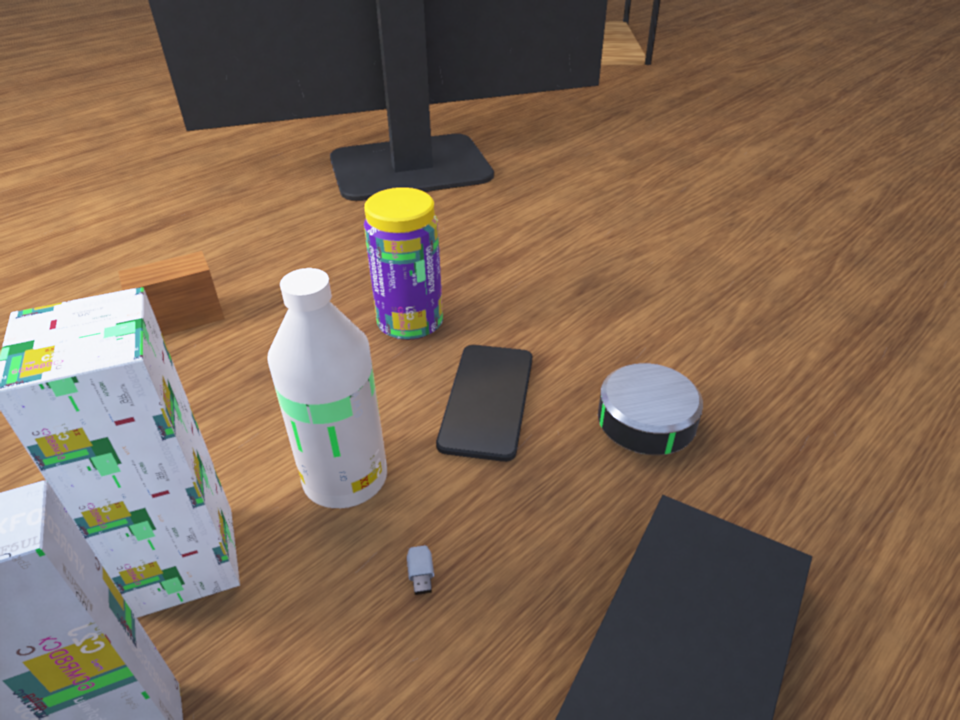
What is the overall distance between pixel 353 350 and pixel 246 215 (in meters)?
0.523

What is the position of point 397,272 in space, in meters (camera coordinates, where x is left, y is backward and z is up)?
(0.076, -0.627, 0.081)

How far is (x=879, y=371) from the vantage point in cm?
64.3

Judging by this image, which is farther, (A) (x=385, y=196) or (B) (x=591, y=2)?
(B) (x=591, y=2)

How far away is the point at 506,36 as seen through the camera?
91.5cm

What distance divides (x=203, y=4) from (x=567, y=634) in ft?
2.595

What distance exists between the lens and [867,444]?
57.2cm

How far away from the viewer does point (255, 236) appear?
2.781 feet

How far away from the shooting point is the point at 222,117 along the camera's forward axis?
0.877 m

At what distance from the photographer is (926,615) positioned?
0.454 metres

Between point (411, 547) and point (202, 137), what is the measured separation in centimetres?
87.0

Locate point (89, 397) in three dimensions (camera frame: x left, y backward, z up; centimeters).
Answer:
(19.8, -34.3, -1.9)

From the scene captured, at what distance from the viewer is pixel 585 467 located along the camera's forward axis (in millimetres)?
555

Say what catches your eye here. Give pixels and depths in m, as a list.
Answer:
- USB stick (420,569): 0.475 m
- monitor (375,71): 0.895 m

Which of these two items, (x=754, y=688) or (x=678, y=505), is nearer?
(x=754, y=688)

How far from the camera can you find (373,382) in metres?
0.487

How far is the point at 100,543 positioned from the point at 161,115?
3.228ft

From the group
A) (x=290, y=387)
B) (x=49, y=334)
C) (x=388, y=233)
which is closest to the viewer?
(x=49, y=334)
